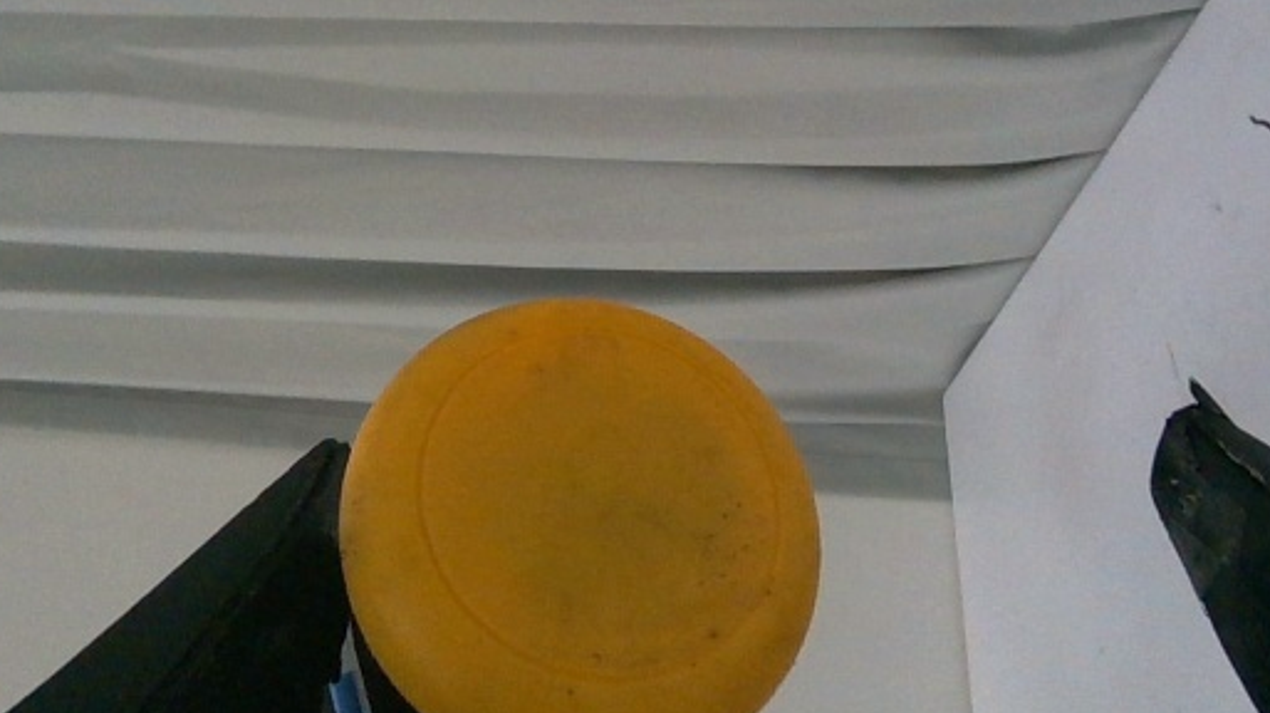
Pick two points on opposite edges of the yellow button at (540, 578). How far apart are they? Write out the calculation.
Actual size ≈ 3.4 cm
Endpoints: (415, 704), (744, 375)
Size in pixels = √((744 - 415)² + (704 - 375)²) = 465 px
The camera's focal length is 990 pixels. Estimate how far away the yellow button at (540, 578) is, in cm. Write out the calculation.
Depth = focal length × actual size / size in pixels = 990 × 3.4 / 465 = 7.2 cm
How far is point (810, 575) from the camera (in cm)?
7.5
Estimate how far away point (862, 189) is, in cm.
58.2
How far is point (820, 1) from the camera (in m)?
0.429
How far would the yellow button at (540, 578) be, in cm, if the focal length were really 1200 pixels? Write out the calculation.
Depth = focal length × actual size / size in pixels = 1200 × 3.4 / 465 = 8.8 cm
